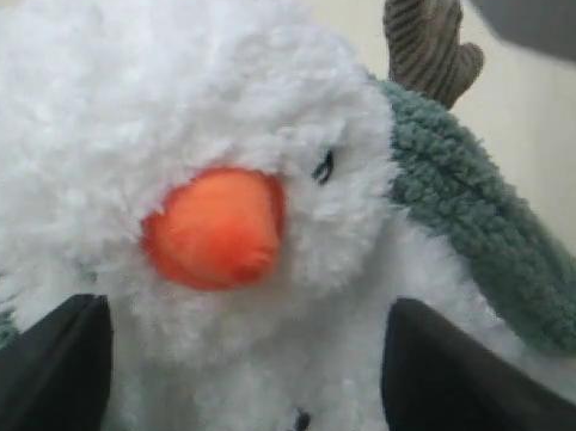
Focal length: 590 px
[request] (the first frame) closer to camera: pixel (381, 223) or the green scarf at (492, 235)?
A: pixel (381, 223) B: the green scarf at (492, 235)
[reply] A
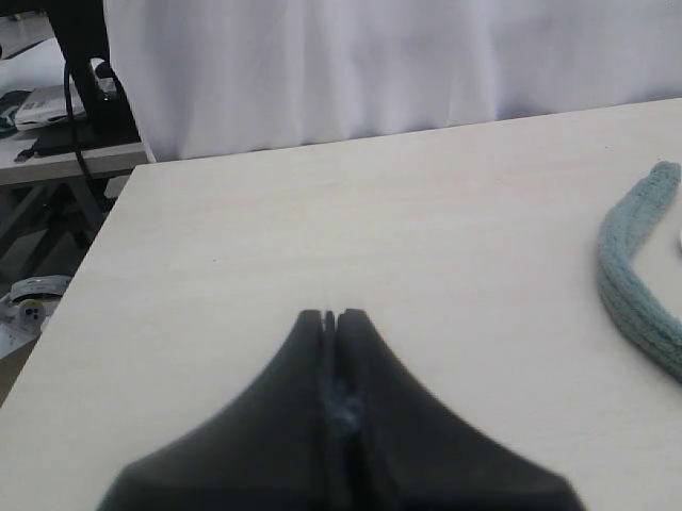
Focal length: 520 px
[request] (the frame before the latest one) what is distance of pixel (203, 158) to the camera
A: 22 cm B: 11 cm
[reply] B
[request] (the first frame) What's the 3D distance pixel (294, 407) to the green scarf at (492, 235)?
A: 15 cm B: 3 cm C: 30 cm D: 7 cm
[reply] D
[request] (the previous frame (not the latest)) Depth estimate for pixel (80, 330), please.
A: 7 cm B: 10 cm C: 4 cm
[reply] B
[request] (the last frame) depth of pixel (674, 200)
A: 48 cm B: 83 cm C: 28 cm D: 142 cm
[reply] A
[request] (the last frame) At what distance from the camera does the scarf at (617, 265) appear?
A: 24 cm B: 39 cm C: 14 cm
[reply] B
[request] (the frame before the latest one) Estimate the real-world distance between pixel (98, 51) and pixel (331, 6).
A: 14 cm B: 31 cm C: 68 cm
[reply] B
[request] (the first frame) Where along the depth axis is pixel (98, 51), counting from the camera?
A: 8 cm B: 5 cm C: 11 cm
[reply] C
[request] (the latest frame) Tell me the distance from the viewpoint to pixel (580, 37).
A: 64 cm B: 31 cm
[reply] A
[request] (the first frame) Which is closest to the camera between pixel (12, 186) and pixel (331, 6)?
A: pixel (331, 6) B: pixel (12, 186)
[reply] B
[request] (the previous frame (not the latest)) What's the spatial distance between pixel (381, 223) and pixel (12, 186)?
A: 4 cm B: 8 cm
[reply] B
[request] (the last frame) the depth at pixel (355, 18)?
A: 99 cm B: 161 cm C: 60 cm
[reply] C
